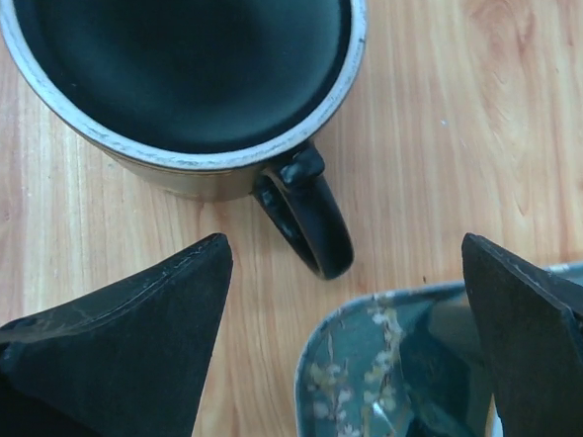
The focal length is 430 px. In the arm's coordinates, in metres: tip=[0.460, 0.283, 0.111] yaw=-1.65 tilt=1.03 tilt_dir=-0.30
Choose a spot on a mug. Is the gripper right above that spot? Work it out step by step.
Mug: pixel (190, 58)
Going straight down, the gripper lands at: (325, 248)
Gap right in the image: about -0.049 m
Gap up in the image: about 0.055 m
Image right, in the arm's axes = (cos(yaw), sin(yaw)) = (cos(-1.65), sin(-1.65)) = (-0.079, -0.997)
Image up, in the arm's axes = (-sin(yaw), cos(yaw)) = (0.997, -0.079)
Move = gap right * image right + gap up * image up = -0.049 * (-0.079, -0.997) + 0.055 * (0.997, -0.079) = (0.059, 0.045) m
New position = tip + move = (0.460, 0.283) + (0.059, 0.045) = (0.519, 0.328) m
Length of the move = sqrt(0.059^2 + 0.045^2) = 0.074 m
Lined up (within 0.02 m)? 0.074 >= 0.02, so no
